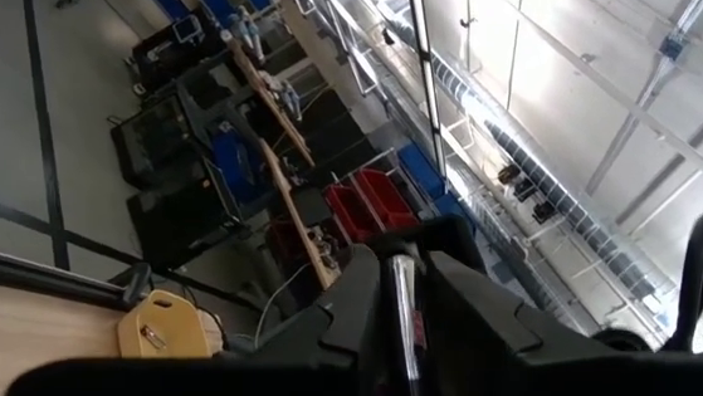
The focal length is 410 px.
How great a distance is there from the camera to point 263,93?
11.170 feet

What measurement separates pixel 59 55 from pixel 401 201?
2.737m

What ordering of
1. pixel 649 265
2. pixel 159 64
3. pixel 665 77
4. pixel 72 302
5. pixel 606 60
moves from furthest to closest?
pixel 159 64 > pixel 649 265 > pixel 606 60 > pixel 665 77 > pixel 72 302

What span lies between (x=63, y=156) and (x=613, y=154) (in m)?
3.552

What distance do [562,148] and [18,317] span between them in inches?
150.61

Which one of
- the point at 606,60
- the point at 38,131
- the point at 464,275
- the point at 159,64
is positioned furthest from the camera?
the point at 159,64

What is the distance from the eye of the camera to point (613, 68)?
2615mm

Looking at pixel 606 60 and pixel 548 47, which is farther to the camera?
pixel 548 47

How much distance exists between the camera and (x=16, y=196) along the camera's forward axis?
5.595 ft

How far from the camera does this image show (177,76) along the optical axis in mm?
3572

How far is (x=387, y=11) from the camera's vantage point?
458.9cm

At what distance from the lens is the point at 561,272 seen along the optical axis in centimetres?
368.3

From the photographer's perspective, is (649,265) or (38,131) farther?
(649,265)

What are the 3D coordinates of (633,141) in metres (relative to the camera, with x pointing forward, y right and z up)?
(2.754, 1.972, 0.396)

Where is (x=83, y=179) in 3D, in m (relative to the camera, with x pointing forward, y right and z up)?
(2.183, -1.411, 0.099)

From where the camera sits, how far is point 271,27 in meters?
4.474

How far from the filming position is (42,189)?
73.16 inches

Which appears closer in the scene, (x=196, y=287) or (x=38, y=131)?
(x=38, y=131)

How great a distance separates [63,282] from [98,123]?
8.607ft

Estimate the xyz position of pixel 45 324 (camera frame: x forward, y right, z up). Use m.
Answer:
(0.431, -0.318, -0.132)

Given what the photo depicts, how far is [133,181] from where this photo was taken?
2592 millimetres

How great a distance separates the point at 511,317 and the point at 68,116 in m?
2.905

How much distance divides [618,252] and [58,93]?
4.048m
